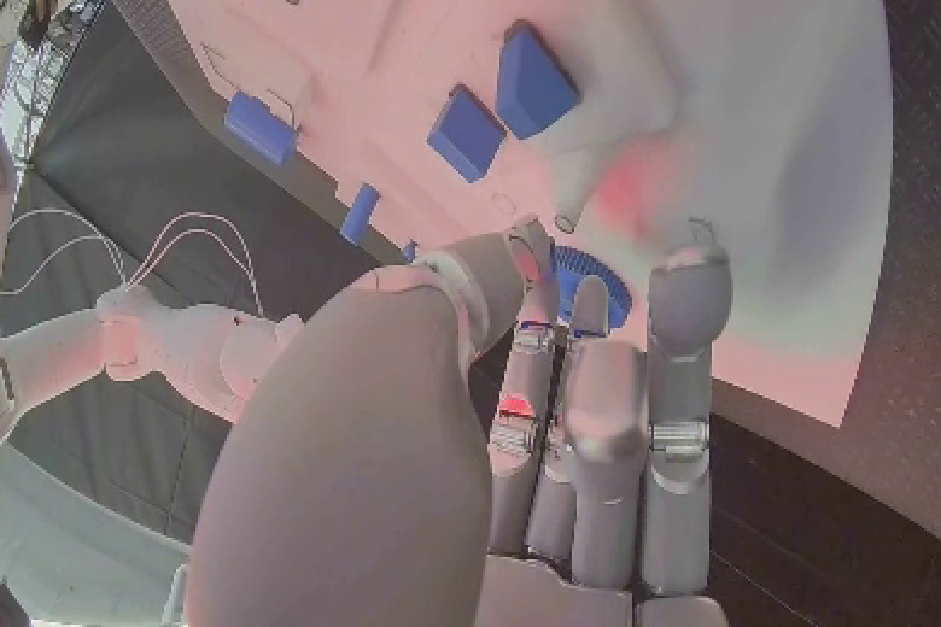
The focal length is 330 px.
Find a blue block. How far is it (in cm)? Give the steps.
Pixel: (466, 133)
Endpoints: (441, 111), (490, 157)
Span in the image = sqrt((490 - 441)^2 + (157 - 111)^2) = 67 px
True span ≈ 2.1 cm
Depth = focal length * true span / span in the image = 330 * 2.1 / 67 = 10.3 cm
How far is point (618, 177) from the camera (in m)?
0.103
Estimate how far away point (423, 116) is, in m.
0.135
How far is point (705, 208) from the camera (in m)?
0.085
